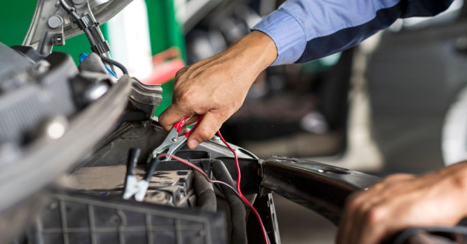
Please report the distance between the lens and the hose located at (204, 193). Tell me briefly.
=> Close to 86.8 centimetres.
Teleop here, how wide is the hose located at (204, 193) so I can set the jaws? Answer in a sentence.
=> That'd be about 2.2 centimetres.
Straight-line distance, the hose located at (204, 193) to the shirt cuff located at (284, 35)? Tell me briefly.
=> Around 29.7 centimetres, point to point.
